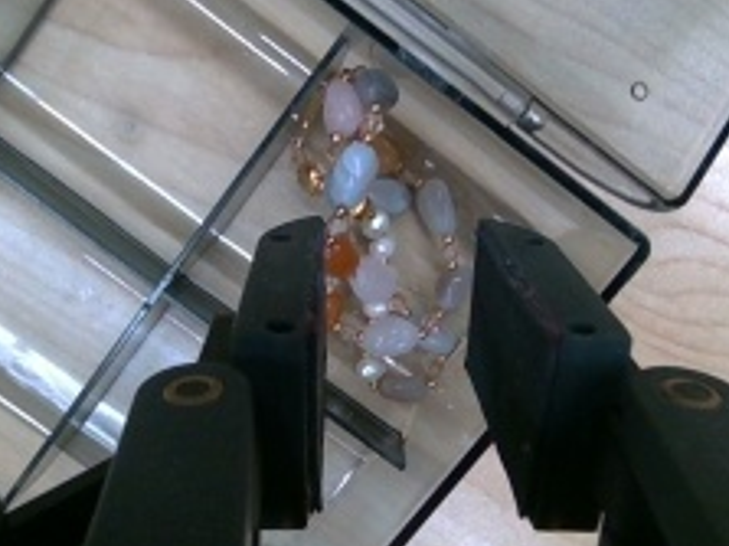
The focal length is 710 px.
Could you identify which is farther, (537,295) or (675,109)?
(675,109)

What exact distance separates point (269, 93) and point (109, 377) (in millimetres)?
76

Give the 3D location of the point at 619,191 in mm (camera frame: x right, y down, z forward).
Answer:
(56, -18, 159)

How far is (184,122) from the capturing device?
155 mm

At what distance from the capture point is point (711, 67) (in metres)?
0.155

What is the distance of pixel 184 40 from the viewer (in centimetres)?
15.2

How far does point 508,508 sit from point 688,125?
0.097 meters

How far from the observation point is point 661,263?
0.532ft

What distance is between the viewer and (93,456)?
0.555ft

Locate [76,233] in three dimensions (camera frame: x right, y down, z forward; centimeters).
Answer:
(-6.6, -0.9, 15.9)

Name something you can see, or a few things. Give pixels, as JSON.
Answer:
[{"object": "beaded bracelet", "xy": [384, 240]}]

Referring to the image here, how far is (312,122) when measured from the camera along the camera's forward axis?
0.152m

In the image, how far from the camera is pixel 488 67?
0.506 feet

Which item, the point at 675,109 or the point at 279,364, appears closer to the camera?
the point at 279,364

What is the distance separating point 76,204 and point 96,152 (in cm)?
1.3

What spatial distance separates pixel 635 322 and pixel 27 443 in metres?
0.146

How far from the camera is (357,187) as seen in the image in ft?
0.488

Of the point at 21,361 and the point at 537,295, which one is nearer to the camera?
the point at 537,295
